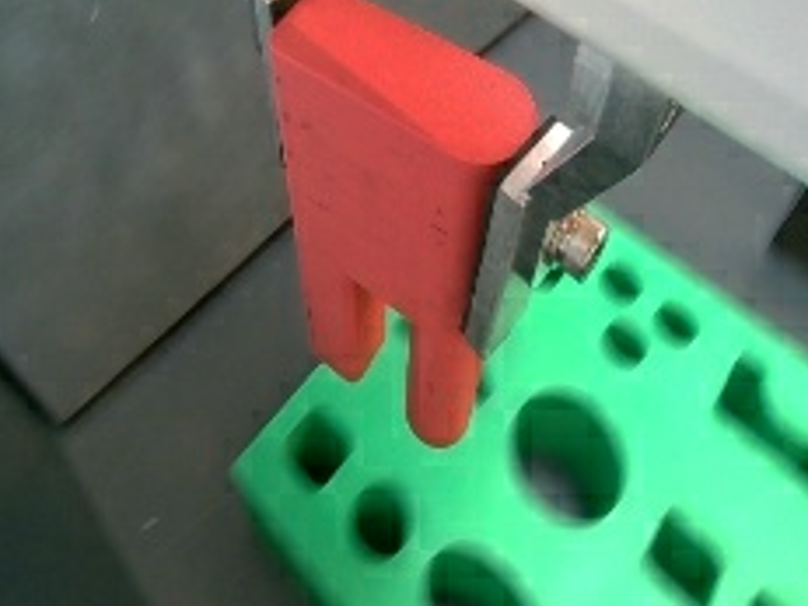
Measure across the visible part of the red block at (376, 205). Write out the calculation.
True size ≈ 9.8 cm
Edge pixels: (326, 361), (433, 35)
Size in the image = √((433 - 326)² + (361 - 35)²) = 343 px
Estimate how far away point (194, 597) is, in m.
0.273
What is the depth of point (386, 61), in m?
0.121
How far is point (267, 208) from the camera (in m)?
0.376
